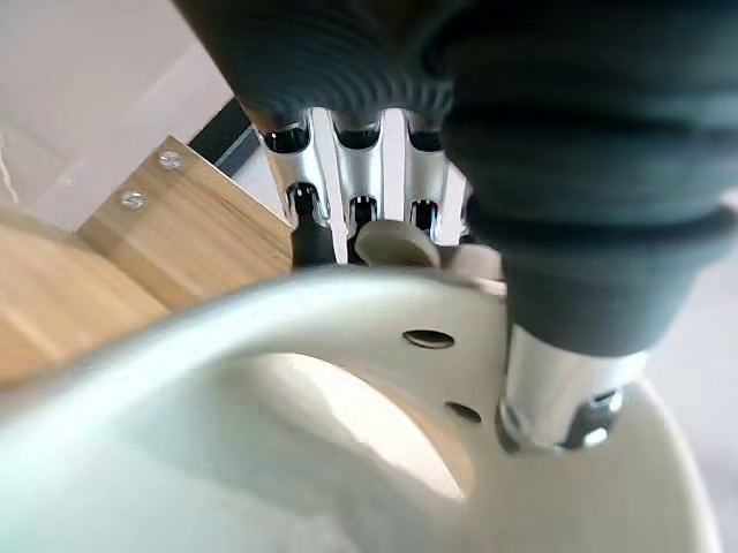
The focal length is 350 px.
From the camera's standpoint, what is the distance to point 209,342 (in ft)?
0.251

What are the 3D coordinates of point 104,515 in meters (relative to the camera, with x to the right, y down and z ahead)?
(-0.050, 0.042, 0.064)

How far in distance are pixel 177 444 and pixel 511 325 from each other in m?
0.077

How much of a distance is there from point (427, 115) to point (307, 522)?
0.126 m

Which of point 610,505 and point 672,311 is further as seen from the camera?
point 610,505

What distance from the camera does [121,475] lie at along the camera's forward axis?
0.223 feet

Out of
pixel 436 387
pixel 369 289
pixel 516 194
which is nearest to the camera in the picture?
pixel 516 194

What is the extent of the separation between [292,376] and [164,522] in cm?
4.9

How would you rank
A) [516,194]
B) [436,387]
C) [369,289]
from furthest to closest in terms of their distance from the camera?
[436,387]
[369,289]
[516,194]

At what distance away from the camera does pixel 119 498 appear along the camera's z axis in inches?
2.59

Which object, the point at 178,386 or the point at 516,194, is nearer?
the point at 516,194

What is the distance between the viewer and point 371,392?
0.437 feet

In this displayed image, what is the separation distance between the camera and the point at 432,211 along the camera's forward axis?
0.136m

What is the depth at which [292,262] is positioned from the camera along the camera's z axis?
0.178 m

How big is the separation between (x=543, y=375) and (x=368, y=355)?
0.050 meters

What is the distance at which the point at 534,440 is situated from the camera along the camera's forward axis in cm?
6.9

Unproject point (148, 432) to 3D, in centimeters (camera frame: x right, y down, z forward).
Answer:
(-4.9, 3.1, 7.4)

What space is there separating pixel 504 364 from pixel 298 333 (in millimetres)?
49

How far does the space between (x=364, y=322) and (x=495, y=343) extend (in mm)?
31

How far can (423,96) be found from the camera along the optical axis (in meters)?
0.061

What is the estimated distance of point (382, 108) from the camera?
6.6 centimetres

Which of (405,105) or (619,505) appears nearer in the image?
(405,105)

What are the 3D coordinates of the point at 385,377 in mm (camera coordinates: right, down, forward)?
(2, 29, 111)
